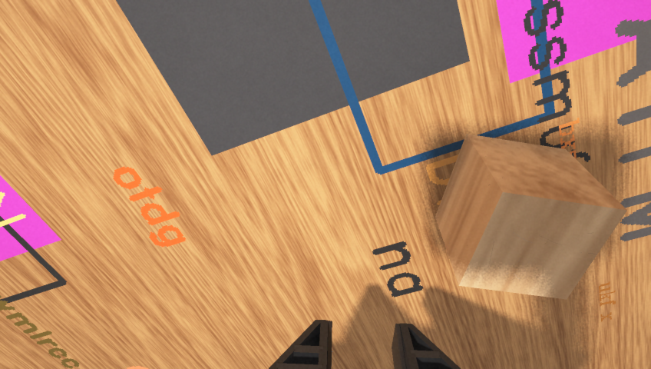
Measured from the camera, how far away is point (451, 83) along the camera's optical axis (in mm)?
121

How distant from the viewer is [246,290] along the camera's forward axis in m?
0.17

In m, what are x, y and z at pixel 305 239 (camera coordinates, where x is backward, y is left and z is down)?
(-0.154, 0.007, 0.020)

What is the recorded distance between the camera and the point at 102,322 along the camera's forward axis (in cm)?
18.1

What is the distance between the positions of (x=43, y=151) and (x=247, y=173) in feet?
0.22

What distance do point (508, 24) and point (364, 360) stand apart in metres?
0.15

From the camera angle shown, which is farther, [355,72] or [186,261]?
[186,261]

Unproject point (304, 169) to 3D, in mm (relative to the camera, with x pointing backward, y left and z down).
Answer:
(-138, 7, -5)

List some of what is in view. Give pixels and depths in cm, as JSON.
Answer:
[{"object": "cube", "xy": [523, 217], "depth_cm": 10.6}]

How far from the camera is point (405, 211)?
14.6 centimetres

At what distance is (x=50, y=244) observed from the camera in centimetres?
15.7

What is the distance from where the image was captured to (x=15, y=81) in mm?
123

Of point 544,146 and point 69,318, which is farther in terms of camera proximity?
point 69,318

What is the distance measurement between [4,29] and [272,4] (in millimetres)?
75

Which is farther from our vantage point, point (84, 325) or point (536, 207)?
point (84, 325)

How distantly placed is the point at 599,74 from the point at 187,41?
117 mm

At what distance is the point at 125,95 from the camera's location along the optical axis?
0.409 feet

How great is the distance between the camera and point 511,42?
115 mm
